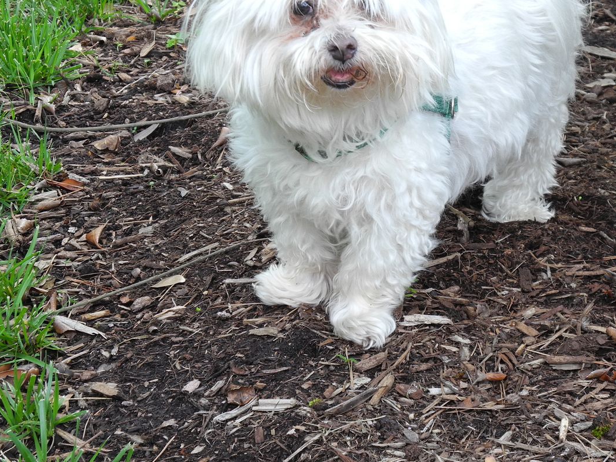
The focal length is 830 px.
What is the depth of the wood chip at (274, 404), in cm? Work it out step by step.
Edges: (253, 405), (296, 404)
Real size ≈ 12.7 cm
Size in pixels = sqrt((296 - 253)^2 + (405 - 404)^2) = 43 px
Depth = focal length * real size / size in pixels = 830 * 12.7 / 43 = 245.1 cm
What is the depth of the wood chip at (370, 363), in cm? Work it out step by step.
Edges: (353, 368), (386, 356)
Real size ≈ 11.2 cm
Size in pixels = sqrt((386 - 353)^2 + (368 - 356)^2) = 35 px
Depth = focal length * real size / size in pixels = 830 * 11.2 / 35 = 265.6 cm
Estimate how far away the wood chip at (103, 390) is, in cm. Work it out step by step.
Edges: (90, 388), (119, 390)
Real size ≈ 8.8 cm
Size in pixels = sqrt((119 - 90)^2 + (390 - 388)^2) = 29 px
Depth = focal length * real size / size in pixels = 830 * 8.8 / 29 = 251.9 cm
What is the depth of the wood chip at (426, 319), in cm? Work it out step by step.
Edges: (400, 322), (451, 320)
Real size ≈ 17.4 cm
Size in pixels = sqrt((451 - 400)^2 + (322 - 320)^2) = 51 px
Depth = focal length * real size / size in pixels = 830 * 17.4 / 51 = 283.2 cm
